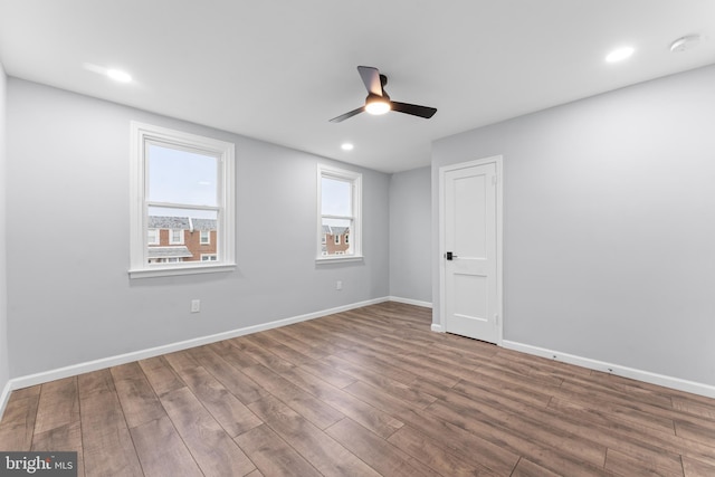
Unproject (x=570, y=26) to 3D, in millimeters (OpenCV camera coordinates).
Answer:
(1361, -1358, 1882)

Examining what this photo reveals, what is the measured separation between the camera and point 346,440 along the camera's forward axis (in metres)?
1.78

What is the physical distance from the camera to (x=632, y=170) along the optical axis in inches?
102

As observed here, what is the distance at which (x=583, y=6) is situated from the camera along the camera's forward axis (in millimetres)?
1725

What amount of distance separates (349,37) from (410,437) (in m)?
2.61

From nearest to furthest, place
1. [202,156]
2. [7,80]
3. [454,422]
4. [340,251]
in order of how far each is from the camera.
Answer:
[454,422], [7,80], [202,156], [340,251]

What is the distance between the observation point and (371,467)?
1564 mm

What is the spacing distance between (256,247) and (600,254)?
3.81m

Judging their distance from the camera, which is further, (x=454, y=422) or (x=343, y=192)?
(x=343, y=192)

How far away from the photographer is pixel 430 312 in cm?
495

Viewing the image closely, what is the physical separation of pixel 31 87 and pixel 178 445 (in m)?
3.11

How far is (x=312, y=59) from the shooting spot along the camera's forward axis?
7.34 ft

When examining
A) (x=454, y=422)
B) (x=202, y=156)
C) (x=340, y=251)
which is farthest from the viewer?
(x=340, y=251)

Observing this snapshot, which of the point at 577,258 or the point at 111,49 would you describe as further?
the point at 577,258

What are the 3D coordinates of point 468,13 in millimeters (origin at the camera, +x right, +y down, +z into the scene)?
(673, -1360, 1781)

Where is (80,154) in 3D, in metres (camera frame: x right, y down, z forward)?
(-2.53, -0.77, 2.69)

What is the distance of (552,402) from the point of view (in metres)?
2.19

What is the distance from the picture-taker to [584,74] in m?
2.42

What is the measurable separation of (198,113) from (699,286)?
189 inches

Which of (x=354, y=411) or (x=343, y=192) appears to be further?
(x=343, y=192)

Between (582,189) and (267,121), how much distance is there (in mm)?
3354

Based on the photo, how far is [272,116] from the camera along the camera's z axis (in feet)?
10.6

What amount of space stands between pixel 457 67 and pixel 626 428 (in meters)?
2.79
